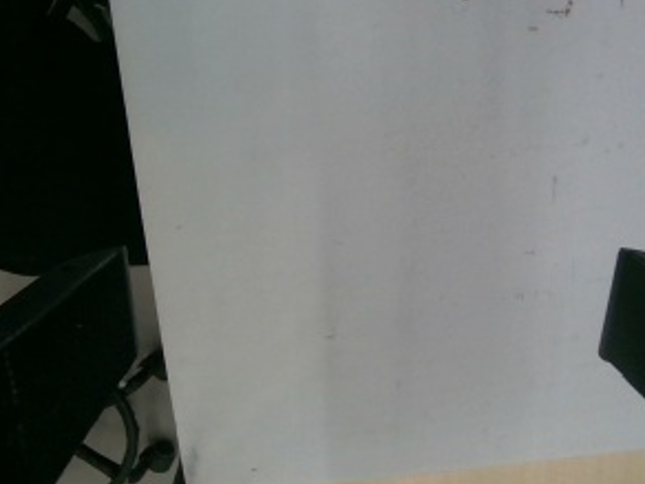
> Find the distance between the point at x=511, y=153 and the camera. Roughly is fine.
Around 273 mm.
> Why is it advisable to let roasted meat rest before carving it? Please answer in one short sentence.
Resting helps the meat retain its juices when it is carved.
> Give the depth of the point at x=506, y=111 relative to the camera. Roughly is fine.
Around 267 mm.
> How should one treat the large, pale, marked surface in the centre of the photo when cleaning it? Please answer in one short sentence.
Wipe it gently with a soft, slightly damp cloth to avoid scratching it.
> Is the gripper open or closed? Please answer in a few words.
The gripper is open.
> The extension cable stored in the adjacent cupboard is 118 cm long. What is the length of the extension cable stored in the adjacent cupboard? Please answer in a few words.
118 cm
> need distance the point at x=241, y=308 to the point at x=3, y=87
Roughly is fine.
Around 241 mm.
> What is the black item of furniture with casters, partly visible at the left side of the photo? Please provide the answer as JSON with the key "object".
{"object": "office chair"}
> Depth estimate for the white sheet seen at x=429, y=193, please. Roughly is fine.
Around 274 mm.
